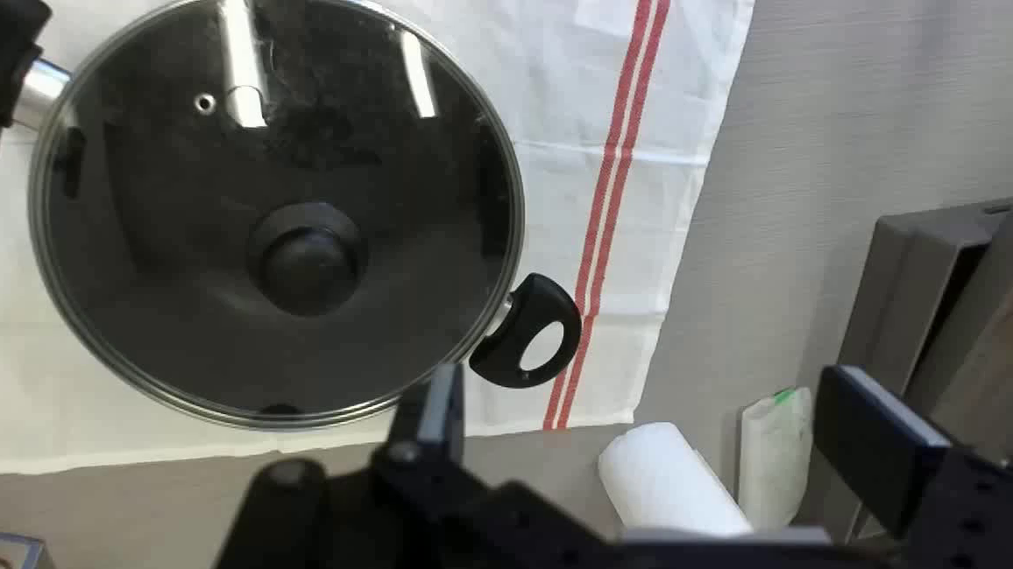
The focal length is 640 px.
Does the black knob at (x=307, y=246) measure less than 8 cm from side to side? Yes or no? yes
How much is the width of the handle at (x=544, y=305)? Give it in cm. 5.0 cm
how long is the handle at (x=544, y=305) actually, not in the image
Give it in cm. 7.1 cm
